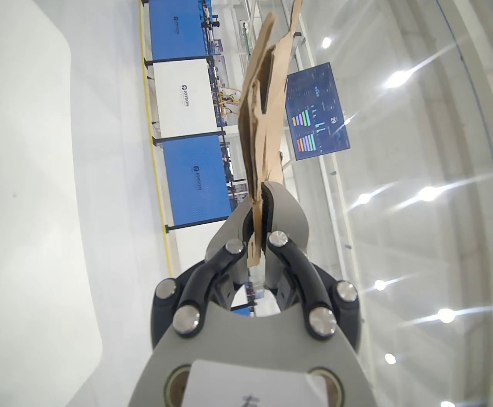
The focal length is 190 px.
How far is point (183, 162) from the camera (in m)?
3.146
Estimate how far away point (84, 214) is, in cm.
137.4
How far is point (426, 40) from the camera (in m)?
2.751
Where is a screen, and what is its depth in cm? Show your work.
Location: (317, 111)
Endpoints: (304, 69), (323, 155)
Apparent size = √((323 - 304)² + (155 - 69)²) = 88 px
Physical size ≈ 188.6 cm
Depth = focal length × physical size / apparent size = 190 × 188.6 / 88 = 407.2 cm
